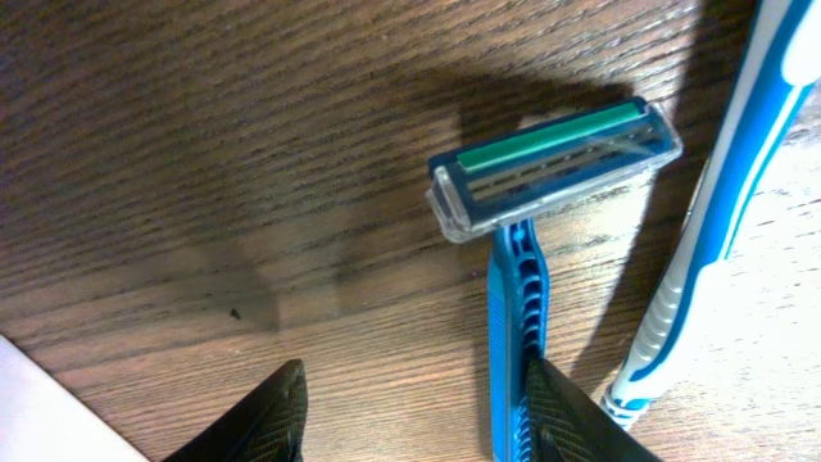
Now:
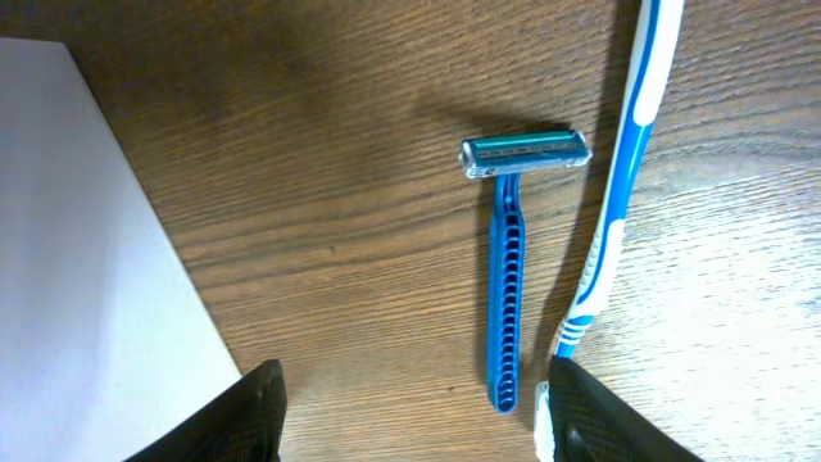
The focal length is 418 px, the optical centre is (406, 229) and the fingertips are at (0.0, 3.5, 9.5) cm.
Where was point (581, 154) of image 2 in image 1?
[663, 150]
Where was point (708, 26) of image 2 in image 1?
out of view
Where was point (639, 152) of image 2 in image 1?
[781, 133]
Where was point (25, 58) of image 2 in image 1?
out of view
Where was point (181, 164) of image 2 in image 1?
out of view
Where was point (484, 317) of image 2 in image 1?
[484, 387]
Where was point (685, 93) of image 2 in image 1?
out of view
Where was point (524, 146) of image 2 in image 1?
[554, 155]
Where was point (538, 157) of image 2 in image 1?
[580, 173]
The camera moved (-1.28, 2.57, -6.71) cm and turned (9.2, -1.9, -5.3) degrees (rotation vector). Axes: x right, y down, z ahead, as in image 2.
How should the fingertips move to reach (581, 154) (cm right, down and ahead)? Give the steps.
Match in image 1: (663, 150)
Lens distortion: small
With the camera's turn undone = (663, 150) rotated by (-9.2, 1.9, 5.3) degrees = (682, 242)
Disparity in x = 682 - 581 = 101 px
Pixels from centre = 682 - 406 = 276 px
Depth = (focal length * move right - pixels from centre * move ahead) / disparity = (418 * (-1.28) - 276 * (-6.71)) / 101 = (-535.04 - (-1851.96)) / 101 = 1316.92 / 101 = 13.0 cm
Right of the camera = (x - centre x) * depth / focal length = (581 - 406) * 13.0 / 418 = 5.4 cm
Down from the camera = (y - centre y) * depth / focal length = (154 - 229) * 13.0 / 418 = -2.3 cm
Offset = (right, down, depth) - fingertips = (5.4, -2.3, 13.0) - (0.0, 3.5, 9.5) = (5.4, -5.8, 3.5) cm
Is that point where the fingertips would close? no
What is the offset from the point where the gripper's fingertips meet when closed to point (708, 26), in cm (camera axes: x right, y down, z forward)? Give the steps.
Match in image 1: out of view, so can't triangulate
Depth by eye: about 12.3 cm
Right of the camera: about 9.0 cm
Down from the camera: about -6.1 cm
Offset = (right, down, depth) - fingertips = (9.0, -6.1, 12.3) - (0.0, 3.5, 9.5) = (9.0, -9.6, 2.8) cm
Is that point where the fingertips would close? no
